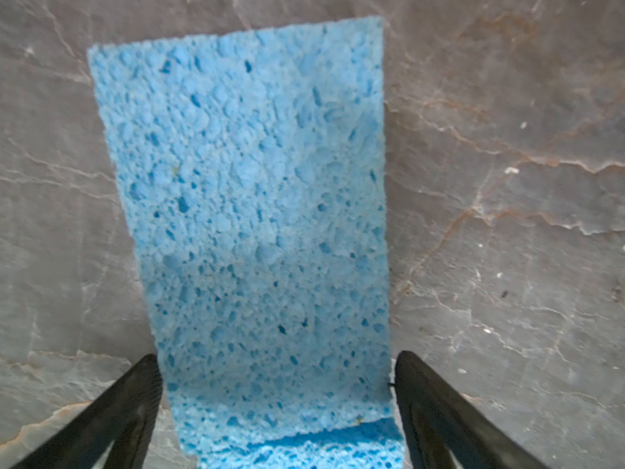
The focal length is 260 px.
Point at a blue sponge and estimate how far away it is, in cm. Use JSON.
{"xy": [244, 119], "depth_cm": 7.3}
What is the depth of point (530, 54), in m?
0.086
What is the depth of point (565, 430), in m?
0.119
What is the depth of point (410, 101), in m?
0.086
